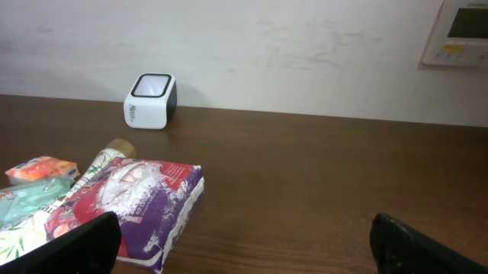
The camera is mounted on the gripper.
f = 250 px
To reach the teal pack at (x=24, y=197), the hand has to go left.
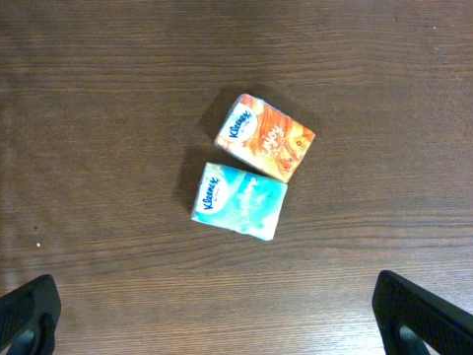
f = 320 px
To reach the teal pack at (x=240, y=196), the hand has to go right.
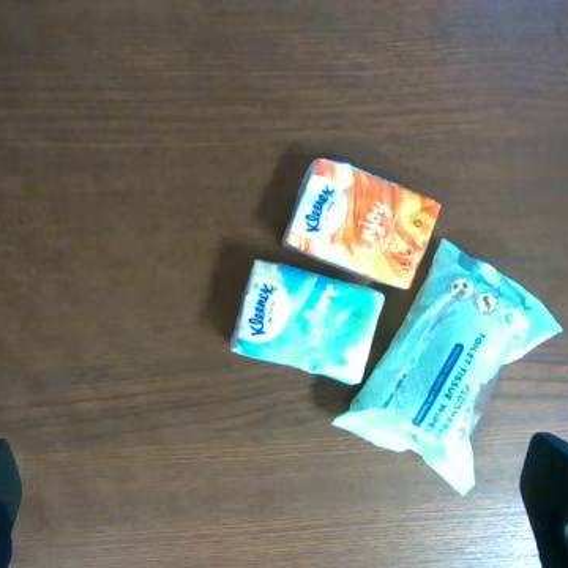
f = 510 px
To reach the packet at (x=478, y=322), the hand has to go right.
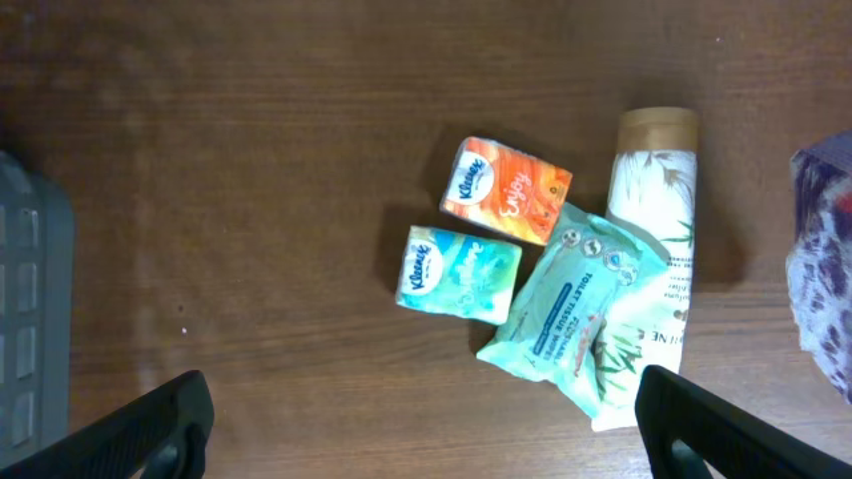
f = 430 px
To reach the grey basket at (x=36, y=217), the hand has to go left.
